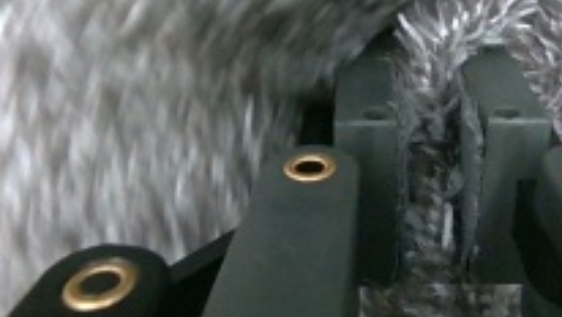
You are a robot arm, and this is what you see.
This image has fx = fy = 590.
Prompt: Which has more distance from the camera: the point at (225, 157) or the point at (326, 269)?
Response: The point at (225, 157)

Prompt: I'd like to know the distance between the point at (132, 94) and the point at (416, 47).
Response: Around 1.9 inches

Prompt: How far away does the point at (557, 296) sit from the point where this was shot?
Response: Around 2.8 inches

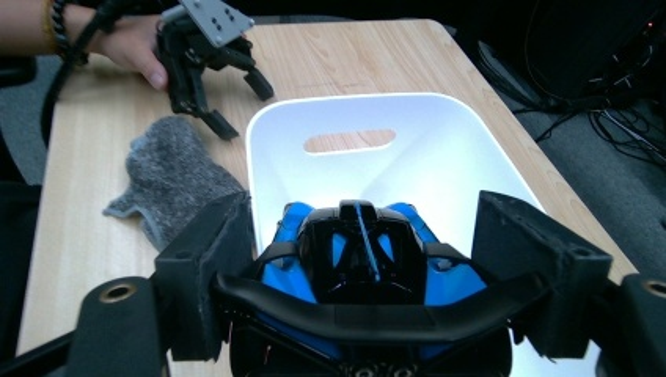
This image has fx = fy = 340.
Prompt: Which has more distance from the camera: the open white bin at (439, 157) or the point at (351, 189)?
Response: The point at (351, 189)

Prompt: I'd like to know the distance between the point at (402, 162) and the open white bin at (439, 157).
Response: Around 1.5 inches

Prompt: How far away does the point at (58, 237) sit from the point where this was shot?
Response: Around 12.3 inches

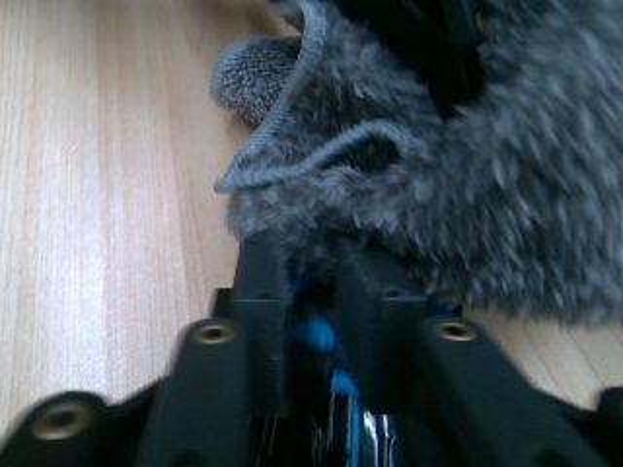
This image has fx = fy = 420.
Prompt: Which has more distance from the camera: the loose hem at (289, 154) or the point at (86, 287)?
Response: The point at (86, 287)

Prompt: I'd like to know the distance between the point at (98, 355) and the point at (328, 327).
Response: Around 3.0 inches

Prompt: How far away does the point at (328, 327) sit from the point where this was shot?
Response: Around 3.8 inches

